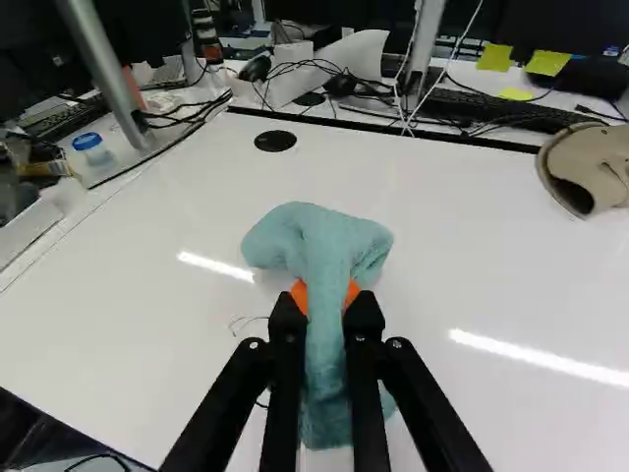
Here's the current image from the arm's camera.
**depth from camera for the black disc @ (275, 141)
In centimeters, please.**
49.0 cm

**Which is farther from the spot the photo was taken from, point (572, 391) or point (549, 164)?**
Point (549, 164)

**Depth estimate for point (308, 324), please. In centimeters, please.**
13.6 cm

